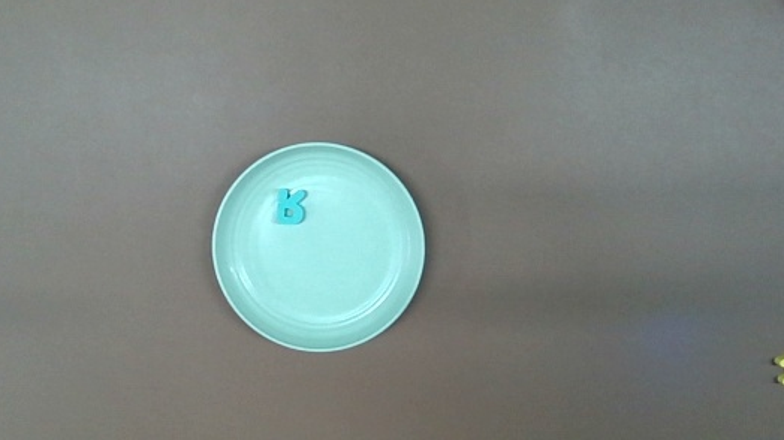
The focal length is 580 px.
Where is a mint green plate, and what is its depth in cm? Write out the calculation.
Position in the image: (319, 228)
Endpoints: (213, 246), (424, 246)
Span in the image = 424 − 213 = 211 px
Actual span ≈ 20.0 cm
Distance from the camera = focal length × actual span / span in the image = 580 × 20.0 / 211 = 55.0 cm
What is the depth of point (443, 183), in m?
0.56
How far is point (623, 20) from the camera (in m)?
0.52
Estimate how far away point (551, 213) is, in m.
0.56
